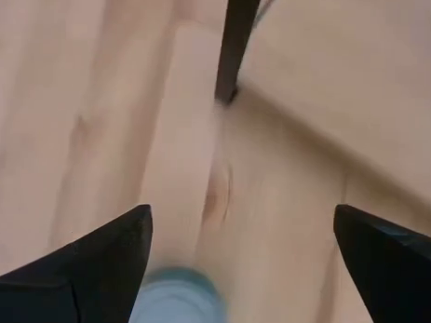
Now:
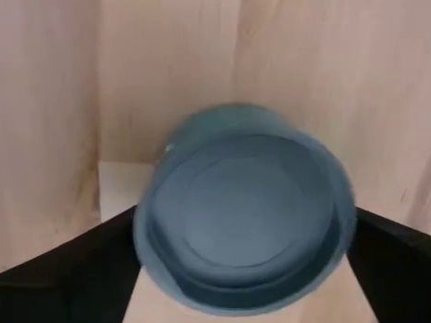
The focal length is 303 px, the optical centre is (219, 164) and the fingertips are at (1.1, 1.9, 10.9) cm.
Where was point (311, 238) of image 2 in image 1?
out of view
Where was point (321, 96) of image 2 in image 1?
[242, 275]
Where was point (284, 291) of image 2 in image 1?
out of view
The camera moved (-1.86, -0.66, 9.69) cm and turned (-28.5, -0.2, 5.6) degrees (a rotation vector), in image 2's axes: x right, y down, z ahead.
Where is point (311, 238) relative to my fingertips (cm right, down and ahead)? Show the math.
In image 1: out of view, so can't triangulate
Depth by eye ≈ 9.5 cm
Right of the camera = (x − centre x) × depth / focal length = (311 − 219) × 9.5 / 303 = 2.9 cm
Down from the camera = (y − centre y) × depth / focal length = (238 − 164) × 9.5 / 303 = 2.3 cm
Offset = (right, down, depth) − fingertips = (2.9, 2.3, 9.5) − (1.1, 1.9, 10.9) = (1.8, 0.4, -1.4) cm
Between the fingers? yes
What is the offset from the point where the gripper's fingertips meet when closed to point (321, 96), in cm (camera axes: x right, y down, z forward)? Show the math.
In image 1: (242, 275)
Lens distortion: small
With the camera's turn undone = (242, 275) rotated by (28.5, 0.2, -5.6) degrees = (245, 117)
Shift in x = 245 − 321 = -76 px
Pixels from centre = 245 − 219 = 26 px
Depth = (focal length × move right − pixels from centre × move ahead) / shift = (303 × (-1.86) − 26 × 9.69) / (-76) = (-563.58 − 251.94) / (-76) = -815.52 / (-76) = 10.7 cm
Right of the camera = (x − centre x) × depth / focal length = (321 − 219) × 10.7 / 303 = 3.6 cm
Down from the camera = (y − centre y) × depth / focal length = (96 − 164) × 10.7 / 303 = -2.4 cm
Offset = (right, down, depth) − fingertips = (3.6, -2.4, 10.7) − (1.1, 1.9, 10.9) = (2.5, -4.3, -0.2) cm
Between the fingers? no
